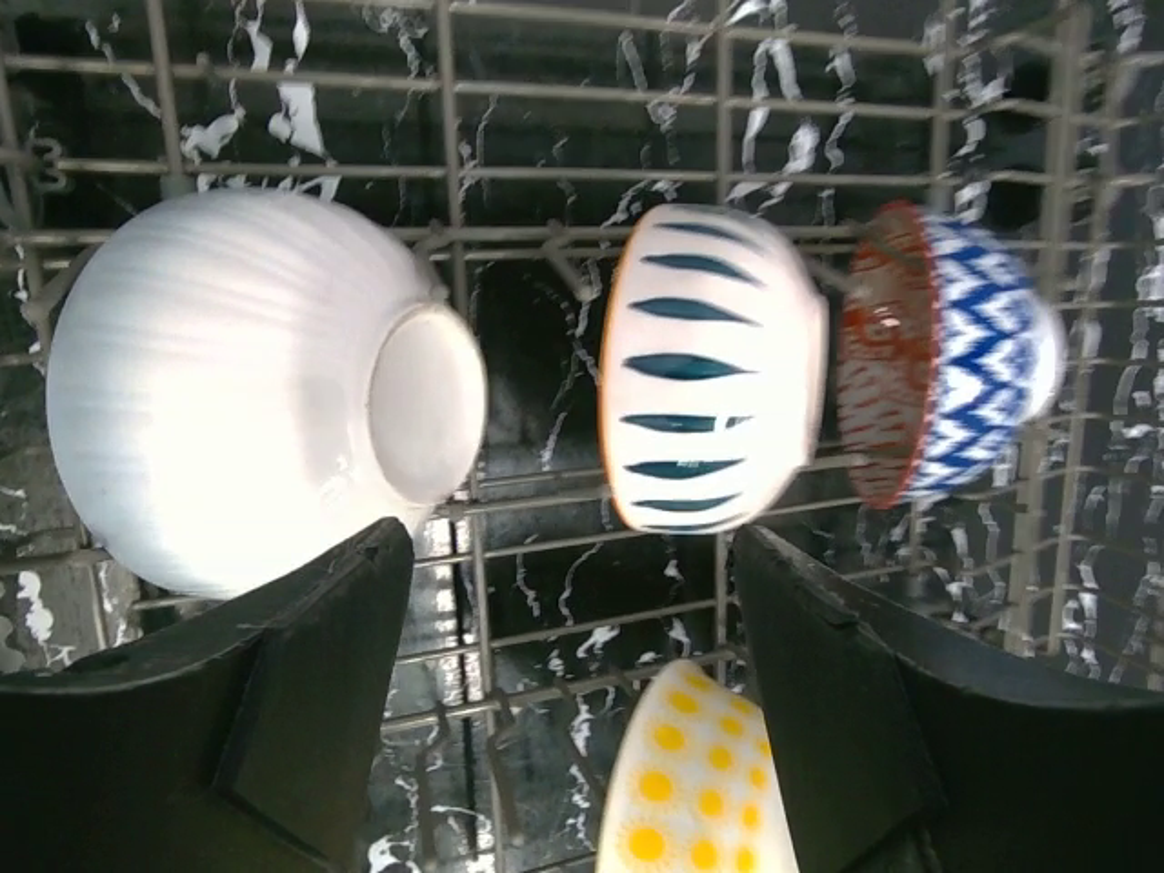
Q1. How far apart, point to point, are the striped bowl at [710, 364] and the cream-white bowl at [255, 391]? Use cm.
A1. 11.4 cm or so.

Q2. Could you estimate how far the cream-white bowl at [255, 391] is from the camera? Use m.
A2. Roughly 0.161 m from the viewpoint.

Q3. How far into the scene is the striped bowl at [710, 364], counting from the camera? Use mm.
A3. That's 192 mm.

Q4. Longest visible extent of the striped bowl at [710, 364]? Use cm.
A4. Best guess, 9.9 cm.

